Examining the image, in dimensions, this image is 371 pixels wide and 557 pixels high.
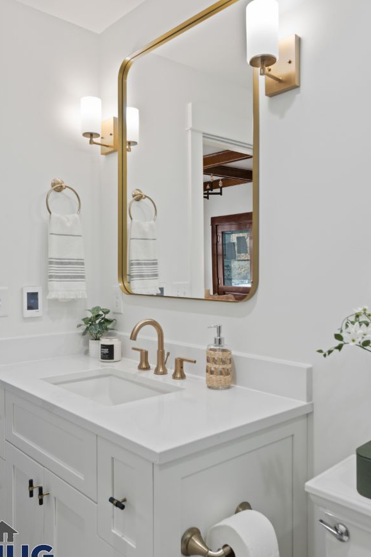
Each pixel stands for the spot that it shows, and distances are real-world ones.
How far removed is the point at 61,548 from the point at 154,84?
1.68 meters

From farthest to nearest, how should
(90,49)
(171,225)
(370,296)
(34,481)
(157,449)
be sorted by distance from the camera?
(90,49), (171,225), (34,481), (370,296), (157,449)

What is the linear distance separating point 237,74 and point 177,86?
31 cm

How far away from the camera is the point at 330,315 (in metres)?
1.32

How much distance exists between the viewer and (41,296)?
1979mm

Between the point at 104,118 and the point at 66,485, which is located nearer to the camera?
the point at 66,485

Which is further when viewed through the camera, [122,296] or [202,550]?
[122,296]

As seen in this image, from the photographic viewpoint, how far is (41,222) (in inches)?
77.8

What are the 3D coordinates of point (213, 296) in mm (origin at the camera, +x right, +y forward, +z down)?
(98, 1625, 63)

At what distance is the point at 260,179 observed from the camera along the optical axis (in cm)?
149

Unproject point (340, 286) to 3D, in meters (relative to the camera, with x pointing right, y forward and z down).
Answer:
(0.43, 1.30, 0.02)

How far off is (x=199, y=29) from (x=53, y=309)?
126 centimetres

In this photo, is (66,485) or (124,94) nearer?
(66,485)

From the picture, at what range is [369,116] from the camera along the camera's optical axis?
1228mm

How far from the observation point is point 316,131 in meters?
1.34

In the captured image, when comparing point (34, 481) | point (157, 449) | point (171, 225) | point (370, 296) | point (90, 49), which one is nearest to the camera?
point (157, 449)

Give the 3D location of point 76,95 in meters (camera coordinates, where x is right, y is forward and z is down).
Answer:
(-0.49, 2.09, -0.83)

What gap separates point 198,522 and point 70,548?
0.48 m

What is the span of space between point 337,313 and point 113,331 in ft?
3.60

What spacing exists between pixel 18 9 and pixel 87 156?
0.64 metres

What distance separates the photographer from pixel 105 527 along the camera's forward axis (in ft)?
3.82

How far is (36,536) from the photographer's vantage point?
1476 millimetres

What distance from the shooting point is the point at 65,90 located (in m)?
2.06
